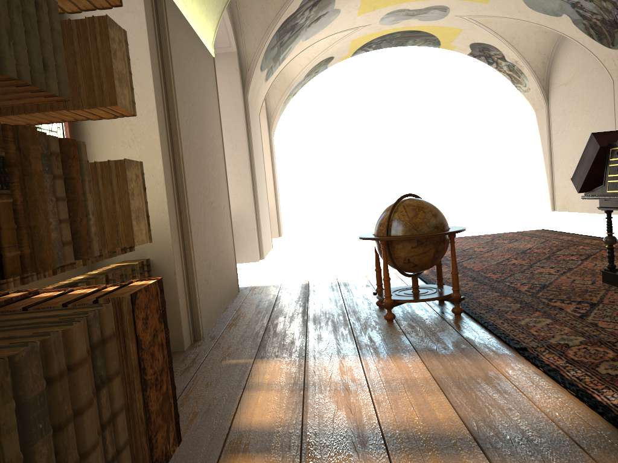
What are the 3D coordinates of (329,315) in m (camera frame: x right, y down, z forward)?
(0.26, 0.93, 6.77)

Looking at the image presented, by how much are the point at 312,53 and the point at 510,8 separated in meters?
6.85

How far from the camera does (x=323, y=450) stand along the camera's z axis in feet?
10.5

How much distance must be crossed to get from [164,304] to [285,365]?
321 centimetres

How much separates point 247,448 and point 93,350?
224cm

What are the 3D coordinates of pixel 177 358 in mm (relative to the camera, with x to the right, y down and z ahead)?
(-1343, 1190, 5475)

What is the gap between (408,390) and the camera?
4018 millimetres

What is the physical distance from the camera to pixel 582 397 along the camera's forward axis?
354cm

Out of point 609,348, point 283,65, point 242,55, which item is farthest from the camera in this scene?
point 283,65

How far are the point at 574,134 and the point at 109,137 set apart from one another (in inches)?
727

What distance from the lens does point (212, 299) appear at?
697cm

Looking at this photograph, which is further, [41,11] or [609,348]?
[609,348]

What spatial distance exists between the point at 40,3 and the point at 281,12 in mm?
12482

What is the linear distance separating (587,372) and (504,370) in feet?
1.93

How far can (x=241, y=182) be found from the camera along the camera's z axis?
44.0ft

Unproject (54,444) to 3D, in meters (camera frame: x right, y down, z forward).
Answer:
(-0.53, 0.42, 1.12)

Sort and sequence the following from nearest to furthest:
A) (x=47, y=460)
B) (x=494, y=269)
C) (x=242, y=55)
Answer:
1. (x=47, y=460)
2. (x=494, y=269)
3. (x=242, y=55)

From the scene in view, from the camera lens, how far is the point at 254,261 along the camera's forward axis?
13.6 meters

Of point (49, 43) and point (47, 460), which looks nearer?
point (47, 460)

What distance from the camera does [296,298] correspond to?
26.8ft

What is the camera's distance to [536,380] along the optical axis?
13.1 ft

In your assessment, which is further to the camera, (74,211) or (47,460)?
(74,211)

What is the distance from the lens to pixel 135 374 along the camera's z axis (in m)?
1.56
